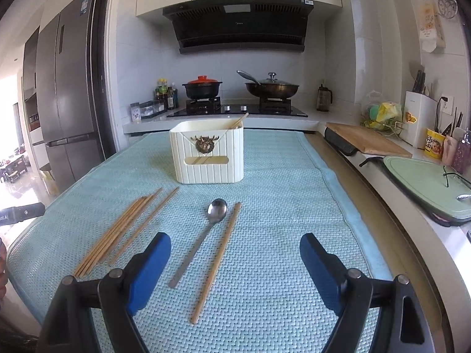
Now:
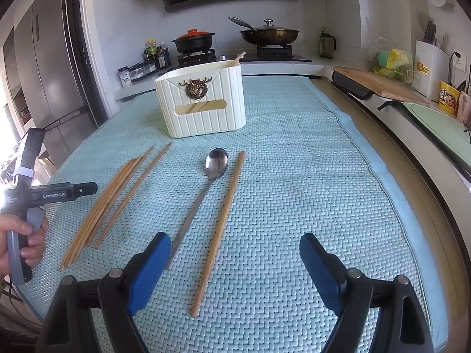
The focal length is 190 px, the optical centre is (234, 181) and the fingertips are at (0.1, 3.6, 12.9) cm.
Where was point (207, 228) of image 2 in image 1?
[207, 260]
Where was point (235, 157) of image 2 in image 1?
[233, 207]
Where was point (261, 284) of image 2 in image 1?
[247, 302]
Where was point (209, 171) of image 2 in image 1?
[210, 216]
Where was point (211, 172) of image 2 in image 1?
[212, 217]
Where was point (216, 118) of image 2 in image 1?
[219, 171]
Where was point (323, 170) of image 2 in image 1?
[303, 221]
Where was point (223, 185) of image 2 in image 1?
[221, 229]
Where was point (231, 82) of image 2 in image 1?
[234, 142]
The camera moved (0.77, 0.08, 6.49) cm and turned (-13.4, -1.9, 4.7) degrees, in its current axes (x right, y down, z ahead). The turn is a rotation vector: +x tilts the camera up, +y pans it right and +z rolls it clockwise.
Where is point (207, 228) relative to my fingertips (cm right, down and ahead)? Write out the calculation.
In image 1: (207, 260)
Lens distortion: too large to triangulate
Depth by eye ≈ 20.4 cm
Right of the camera ≈ -3.0 cm
Down from the camera ≈ 5.2 cm
From the fingertips = (right, down, depth) − fingertips = (-3.0, 5.2, 20.4) − (0.1, 3.6, 12.9) = (-3.1, 1.6, 7.5) cm
Would closing now pinch that exact spot? no
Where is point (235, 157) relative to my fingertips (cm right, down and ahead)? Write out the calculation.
In image 1: (233, 207)
Lens distortion: small
Corrected for the turn = (233, 207) rotated by (13.4, 1.9, -4.7) degrees = (240, 162)
Shift in x = 240 − 235 = 5 px, too small to triangulate
Depth by eye ≈ 29.3 cm
Right of the camera = (x − centre x) × depth / focal length = (235 − 234) × 29.3 / 190 = 0.2 cm
Down from the camera = (y − centre y) × depth / focal length = (157 − 181) × 29.3 / 190 = -3.7 cm
From the fingertips = (right, down, depth) − fingertips = (0.2, -3.7, 29.3) − (0.1, 3.6, 12.9) = (0.1, -7.3, 16.4) cm
Would closing now pinch that exact spot? no
